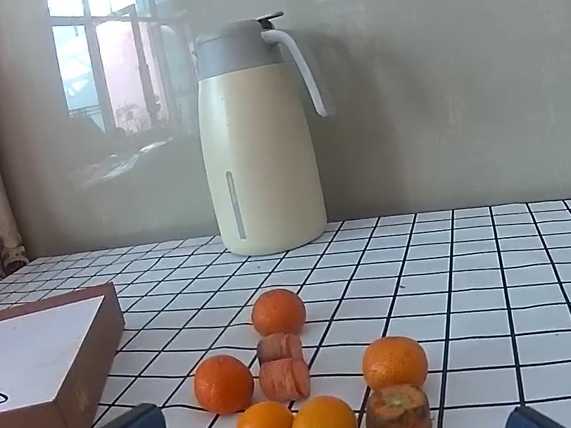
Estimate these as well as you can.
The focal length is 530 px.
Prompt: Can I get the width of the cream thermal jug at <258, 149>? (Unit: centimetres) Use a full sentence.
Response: The breadth of the cream thermal jug at <258, 149> is about 12.6 centimetres.

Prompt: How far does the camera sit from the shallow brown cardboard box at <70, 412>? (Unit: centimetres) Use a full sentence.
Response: The camera sees the shallow brown cardboard box at <70, 412> at a depth of 29.6 centimetres.

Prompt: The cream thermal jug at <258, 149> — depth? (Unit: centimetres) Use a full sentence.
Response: The cream thermal jug at <258, 149> is at a depth of 56.6 centimetres.

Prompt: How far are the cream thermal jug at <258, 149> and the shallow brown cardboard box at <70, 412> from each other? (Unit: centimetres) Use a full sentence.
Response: The straight-line distance between the cream thermal jug at <258, 149> and the shallow brown cardboard box at <70, 412> is 36.5 centimetres.

